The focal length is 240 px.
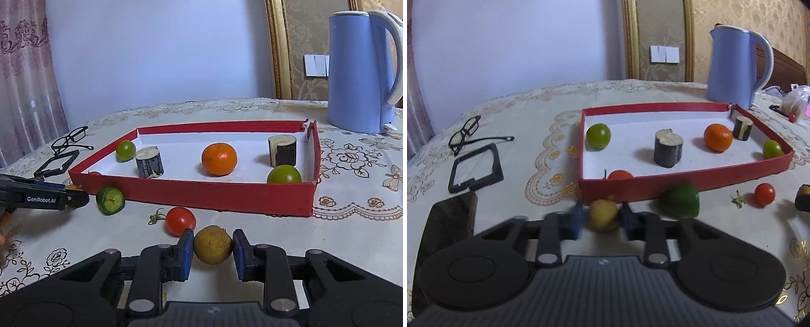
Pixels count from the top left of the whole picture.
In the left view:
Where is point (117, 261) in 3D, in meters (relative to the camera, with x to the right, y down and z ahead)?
(-0.032, 0.036, 0.082)

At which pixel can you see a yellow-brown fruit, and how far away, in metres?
[213, 244], 0.122 metres

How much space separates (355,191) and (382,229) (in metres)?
0.07

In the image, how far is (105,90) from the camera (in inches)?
47.05

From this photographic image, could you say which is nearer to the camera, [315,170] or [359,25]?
[315,170]

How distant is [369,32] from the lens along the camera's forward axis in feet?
0.98

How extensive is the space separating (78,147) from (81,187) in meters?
0.30

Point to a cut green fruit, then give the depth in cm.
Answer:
(110, 200), 25.4 cm

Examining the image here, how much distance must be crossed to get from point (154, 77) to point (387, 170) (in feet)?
3.52

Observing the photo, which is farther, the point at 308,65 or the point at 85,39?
the point at 85,39

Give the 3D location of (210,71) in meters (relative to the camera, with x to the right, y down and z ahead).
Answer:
(0.036, -0.420, 1.039)

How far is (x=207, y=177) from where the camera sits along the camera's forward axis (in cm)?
29.8

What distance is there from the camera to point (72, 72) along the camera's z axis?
119.4cm

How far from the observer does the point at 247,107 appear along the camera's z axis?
0.63m

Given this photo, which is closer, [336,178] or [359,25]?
[336,178]

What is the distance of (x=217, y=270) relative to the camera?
162 millimetres

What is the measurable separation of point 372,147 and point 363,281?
13.17 inches

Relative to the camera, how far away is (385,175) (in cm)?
22.9

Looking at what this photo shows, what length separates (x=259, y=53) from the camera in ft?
3.13

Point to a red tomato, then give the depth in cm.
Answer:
(180,221), 20.0 cm

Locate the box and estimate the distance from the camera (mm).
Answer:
[215,193], 218 mm
